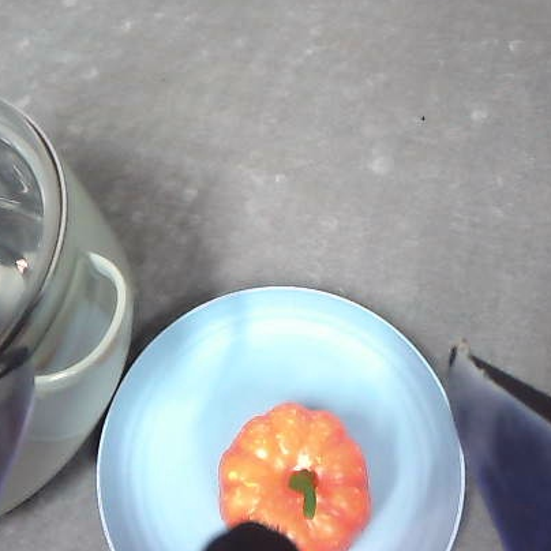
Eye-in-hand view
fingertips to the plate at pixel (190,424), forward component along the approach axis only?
19.1cm

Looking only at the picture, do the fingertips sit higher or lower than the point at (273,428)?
higher

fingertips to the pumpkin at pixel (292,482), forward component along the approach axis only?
11.8cm

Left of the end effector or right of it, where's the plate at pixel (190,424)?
left

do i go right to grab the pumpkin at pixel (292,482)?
yes

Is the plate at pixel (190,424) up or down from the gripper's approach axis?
down

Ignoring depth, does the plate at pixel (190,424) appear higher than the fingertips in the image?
no

